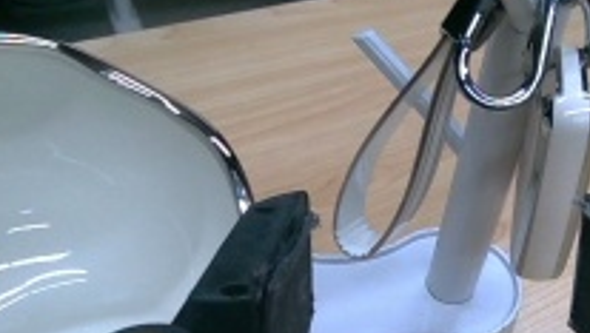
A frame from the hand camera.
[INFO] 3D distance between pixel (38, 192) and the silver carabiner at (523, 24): 16.1 centimeters
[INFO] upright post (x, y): (480, 209)
